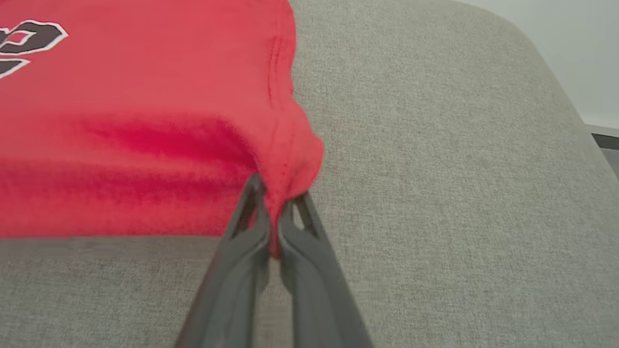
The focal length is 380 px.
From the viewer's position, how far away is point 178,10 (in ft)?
0.880

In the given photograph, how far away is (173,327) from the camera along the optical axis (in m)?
0.166

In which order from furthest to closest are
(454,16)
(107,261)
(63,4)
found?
1. (454,16)
2. (63,4)
3. (107,261)

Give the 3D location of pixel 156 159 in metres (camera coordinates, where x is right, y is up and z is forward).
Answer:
(-0.067, 0.006, 0.160)

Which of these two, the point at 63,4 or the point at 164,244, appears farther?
the point at 63,4

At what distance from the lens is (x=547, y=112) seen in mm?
327

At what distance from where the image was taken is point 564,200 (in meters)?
0.264

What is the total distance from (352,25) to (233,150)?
23.1 centimetres

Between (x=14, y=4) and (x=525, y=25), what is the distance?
27.21 inches

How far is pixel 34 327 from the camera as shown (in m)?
0.154

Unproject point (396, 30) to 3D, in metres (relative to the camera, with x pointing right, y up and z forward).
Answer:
(0.080, 0.132, 0.344)

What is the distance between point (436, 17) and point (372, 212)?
264 mm

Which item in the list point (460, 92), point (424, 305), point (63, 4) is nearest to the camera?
point (424, 305)

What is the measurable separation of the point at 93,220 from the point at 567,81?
82.3 centimetres

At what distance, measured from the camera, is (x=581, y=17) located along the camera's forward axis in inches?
24.02

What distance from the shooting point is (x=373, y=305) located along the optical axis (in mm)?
190

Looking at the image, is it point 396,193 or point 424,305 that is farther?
point 396,193

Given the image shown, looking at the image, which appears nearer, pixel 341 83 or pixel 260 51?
pixel 260 51

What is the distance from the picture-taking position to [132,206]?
158 millimetres

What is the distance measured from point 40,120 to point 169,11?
13.9cm

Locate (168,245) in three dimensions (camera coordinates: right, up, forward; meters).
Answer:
(-0.071, -0.036, 0.183)

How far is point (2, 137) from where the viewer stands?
15.5cm

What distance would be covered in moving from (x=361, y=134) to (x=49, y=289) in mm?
196
